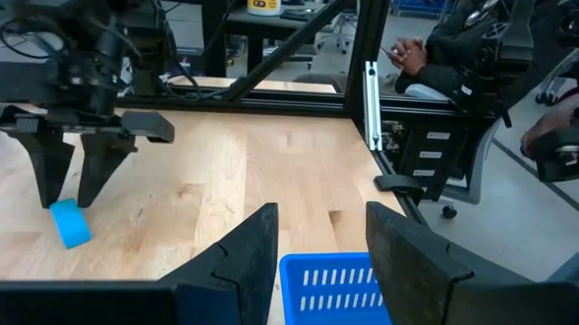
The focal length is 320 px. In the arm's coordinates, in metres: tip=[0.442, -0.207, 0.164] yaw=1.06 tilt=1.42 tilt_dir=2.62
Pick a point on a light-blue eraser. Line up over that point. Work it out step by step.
Light-blue eraser: at (73, 228)
Where the gripper would land: below the image
Gap right in the image ≈ -0.187 m
Gap up in the image ≈ 0.125 m
Image right, in the arm's axes = (cos(yaw), sin(yaw)) = (cos(1.06), sin(1.06)) = (0.489, 0.872)
Image up, in the arm's axes = (-sin(yaw), cos(yaw)) = (-0.872, 0.489)
Move = gap right × image right + gap up × image up = -0.187 × (0.489, 0.872) + 0.125 × (-0.872, 0.489) = (-0.200, -0.102) m
Target = tip + move = (0.442, -0.207) + (-0.200, -0.102) = (0.242, -0.309) m
Length of the move = √((-0.200)² + (-0.102)²) = 0.225 m
Lined up to begin with (within 0.02 m)? 0.225 ≥ 0.02, so no
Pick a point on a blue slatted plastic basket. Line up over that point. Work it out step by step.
Blue slatted plastic basket: at (330, 291)
Where the gripper would land: below the image
Gap right in the image ≈ 0.035 m
Gap up in the image ≈ 0.073 m
Image right, in the arm's axes = (cos(yaw), sin(yaw)) = (cos(1.06), sin(1.06)) = (0.489, 0.872)
Image up, in the arm's axes = (-sin(yaw), cos(yaw)) = (-0.872, 0.489)
Move = gap right × image right + gap up × image up = 0.035 × (0.489, 0.872) + 0.073 × (-0.872, 0.489) = (-0.047, 0.066) m
Target = tip + move = (0.442, -0.207) + (-0.047, 0.066) = (0.395, -0.141) m
Length of the move = √((-0.047)² + 0.066²) = 0.081 m
Lined up to begin with (within 0.02 m)? 0.081 ≥ 0.02, so no
